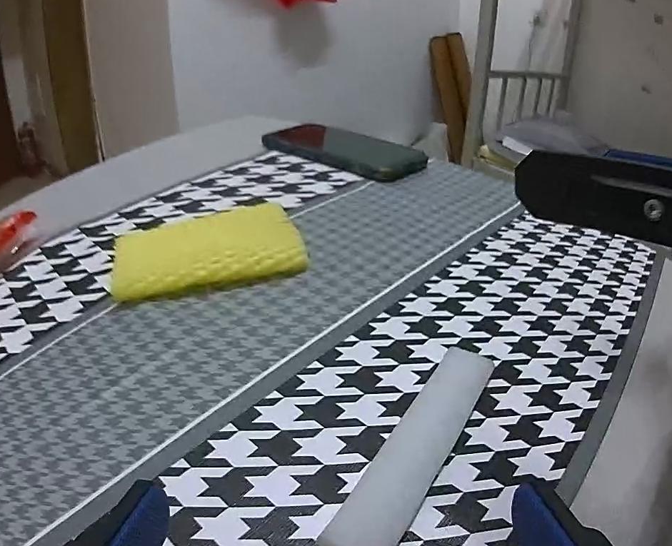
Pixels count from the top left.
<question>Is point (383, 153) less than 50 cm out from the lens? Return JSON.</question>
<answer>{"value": true}</answer>
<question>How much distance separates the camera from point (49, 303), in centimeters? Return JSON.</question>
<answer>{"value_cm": 23.3}</answer>
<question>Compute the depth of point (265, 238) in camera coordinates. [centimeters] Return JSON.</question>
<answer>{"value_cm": 25.6}</answer>
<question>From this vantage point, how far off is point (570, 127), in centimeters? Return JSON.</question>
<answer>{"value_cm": 153.7}</answer>
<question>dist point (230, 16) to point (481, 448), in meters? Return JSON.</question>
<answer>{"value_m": 1.425}</answer>
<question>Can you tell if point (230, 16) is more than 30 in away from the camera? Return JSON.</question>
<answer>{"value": true}</answer>
